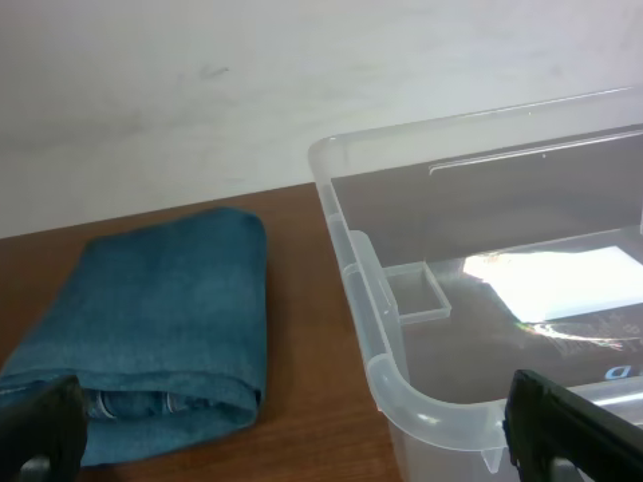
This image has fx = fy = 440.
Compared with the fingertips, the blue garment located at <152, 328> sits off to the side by 10.8 centimetres left.
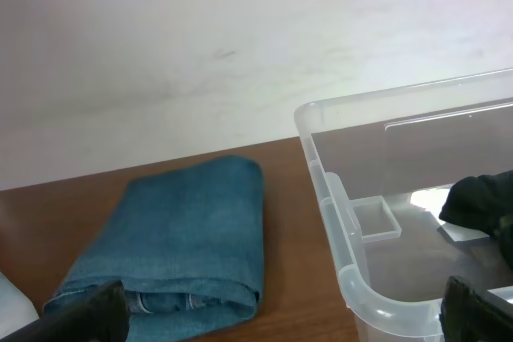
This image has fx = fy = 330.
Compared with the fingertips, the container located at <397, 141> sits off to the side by 12.6 centimetres right.
